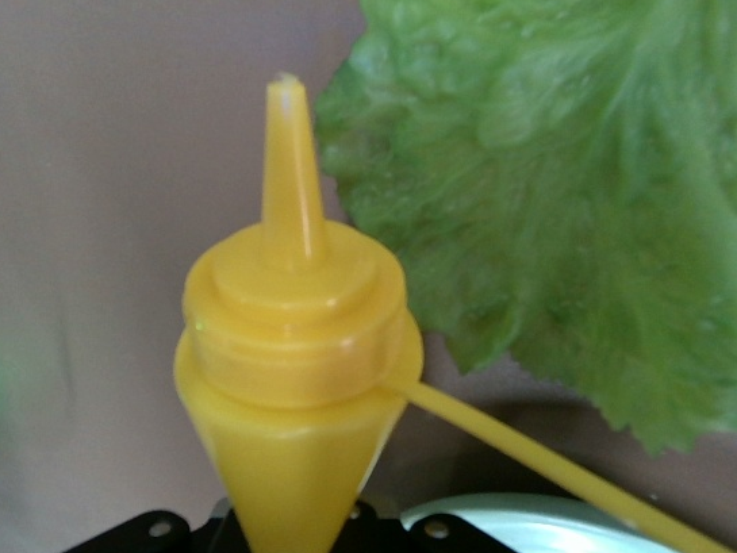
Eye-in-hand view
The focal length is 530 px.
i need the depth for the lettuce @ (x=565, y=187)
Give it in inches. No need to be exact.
4 inches
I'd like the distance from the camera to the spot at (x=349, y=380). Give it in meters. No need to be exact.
0.09 meters
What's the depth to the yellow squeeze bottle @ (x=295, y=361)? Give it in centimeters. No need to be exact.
9 centimeters
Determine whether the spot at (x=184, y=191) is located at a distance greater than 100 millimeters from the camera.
yes
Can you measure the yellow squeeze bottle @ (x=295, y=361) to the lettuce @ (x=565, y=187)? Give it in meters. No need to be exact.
0.07 meters
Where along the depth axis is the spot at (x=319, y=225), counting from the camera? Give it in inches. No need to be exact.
4 inches
